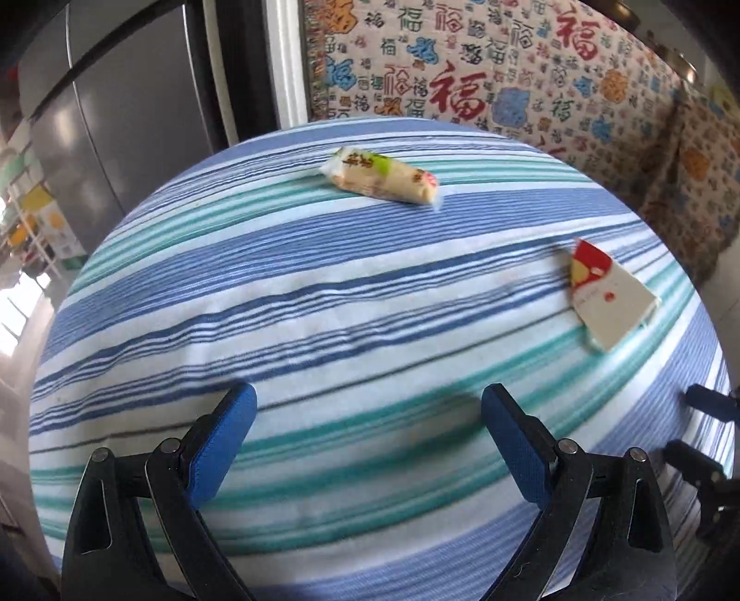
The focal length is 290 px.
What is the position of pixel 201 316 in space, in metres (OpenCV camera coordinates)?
(-0.084, 0.006, 0.128)

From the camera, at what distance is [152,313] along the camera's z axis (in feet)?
0.421

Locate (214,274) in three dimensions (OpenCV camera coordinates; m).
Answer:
(-0.087, -0.017, 0.145)

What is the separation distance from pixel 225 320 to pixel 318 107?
0.494m

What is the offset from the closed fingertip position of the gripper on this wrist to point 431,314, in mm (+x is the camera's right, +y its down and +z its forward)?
(30, -30, 0)

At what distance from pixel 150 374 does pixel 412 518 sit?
131mm

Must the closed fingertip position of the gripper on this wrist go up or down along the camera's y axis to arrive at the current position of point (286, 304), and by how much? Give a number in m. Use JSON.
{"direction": "up", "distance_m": 0.035}

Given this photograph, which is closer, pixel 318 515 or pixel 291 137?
pixel 318 515

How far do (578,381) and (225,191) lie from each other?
0.272m

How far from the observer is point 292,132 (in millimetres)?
285

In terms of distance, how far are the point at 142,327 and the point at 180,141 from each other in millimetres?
523

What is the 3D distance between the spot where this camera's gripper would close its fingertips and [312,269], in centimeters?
6.2

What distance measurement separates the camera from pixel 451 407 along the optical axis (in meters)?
0.104

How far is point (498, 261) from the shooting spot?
0.505ft

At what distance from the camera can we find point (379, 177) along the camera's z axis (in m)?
0.178

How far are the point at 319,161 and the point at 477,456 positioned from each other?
0.802 feet

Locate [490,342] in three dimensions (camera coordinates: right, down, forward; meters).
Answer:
(0.056, 0.017, 0.121)

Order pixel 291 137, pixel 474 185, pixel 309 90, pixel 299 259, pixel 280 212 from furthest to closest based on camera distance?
pixel 309 90, pixel 291 137, pixel 474 185, pixel 280 212, pixel 299 259

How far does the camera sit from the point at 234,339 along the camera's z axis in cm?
12.1

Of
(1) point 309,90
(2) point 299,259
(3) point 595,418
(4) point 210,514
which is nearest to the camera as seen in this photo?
(4) point 210,514

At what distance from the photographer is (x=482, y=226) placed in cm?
17.4

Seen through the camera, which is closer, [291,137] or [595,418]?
[595,418]

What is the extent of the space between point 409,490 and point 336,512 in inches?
1.07

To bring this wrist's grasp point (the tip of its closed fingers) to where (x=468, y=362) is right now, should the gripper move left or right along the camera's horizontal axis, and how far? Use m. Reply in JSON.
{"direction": "right", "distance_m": 0.043}

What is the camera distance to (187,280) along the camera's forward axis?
0.469 ft

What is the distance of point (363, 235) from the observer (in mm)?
164

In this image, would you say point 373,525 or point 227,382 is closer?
point 373,525
